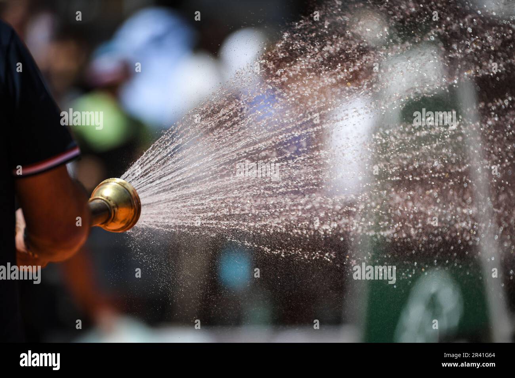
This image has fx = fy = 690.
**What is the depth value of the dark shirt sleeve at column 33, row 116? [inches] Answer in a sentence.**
The z-distance from the camera to the dark shirt sleeve at column 33, row 116 is 39 in.

